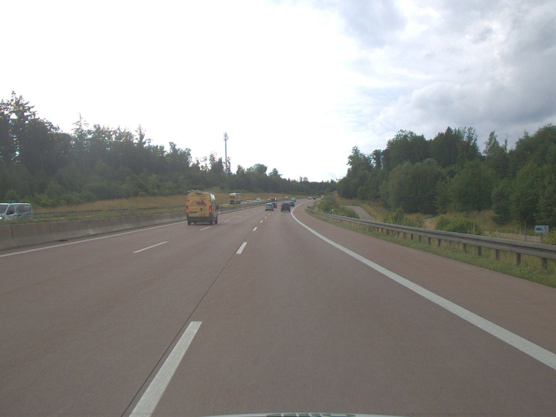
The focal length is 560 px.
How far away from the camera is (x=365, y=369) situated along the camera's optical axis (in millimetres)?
5380

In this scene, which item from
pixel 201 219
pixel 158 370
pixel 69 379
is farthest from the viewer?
pixel 201 219

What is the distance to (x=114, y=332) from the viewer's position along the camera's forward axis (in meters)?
6.91

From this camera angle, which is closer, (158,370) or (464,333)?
(158,370)

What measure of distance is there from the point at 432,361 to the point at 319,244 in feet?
59.2

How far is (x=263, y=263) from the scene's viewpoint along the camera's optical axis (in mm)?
15417

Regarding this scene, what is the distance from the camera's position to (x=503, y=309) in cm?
860

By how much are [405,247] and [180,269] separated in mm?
10912

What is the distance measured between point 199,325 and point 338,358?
2269 mm

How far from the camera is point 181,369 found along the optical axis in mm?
5455

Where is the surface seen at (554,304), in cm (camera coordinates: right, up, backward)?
(451, -149, -914)

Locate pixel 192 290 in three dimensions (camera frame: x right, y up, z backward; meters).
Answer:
(-1.58, -1.45, -10.44)

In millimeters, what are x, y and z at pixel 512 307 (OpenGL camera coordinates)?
(3659, -1472, -8751)

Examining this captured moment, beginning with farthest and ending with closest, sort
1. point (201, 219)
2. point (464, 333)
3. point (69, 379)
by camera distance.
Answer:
point (201, 219), point (464, 333), point (69, 379)

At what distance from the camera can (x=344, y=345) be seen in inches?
247

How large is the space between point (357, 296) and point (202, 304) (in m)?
2.75

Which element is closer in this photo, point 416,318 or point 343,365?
point 343,365

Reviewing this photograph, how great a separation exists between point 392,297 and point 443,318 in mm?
1817

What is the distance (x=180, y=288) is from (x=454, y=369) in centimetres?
638

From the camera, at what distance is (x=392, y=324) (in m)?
7.54

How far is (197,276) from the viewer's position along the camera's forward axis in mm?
12625

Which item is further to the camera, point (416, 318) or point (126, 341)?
point (416, 318)

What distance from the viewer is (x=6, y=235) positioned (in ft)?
65.3
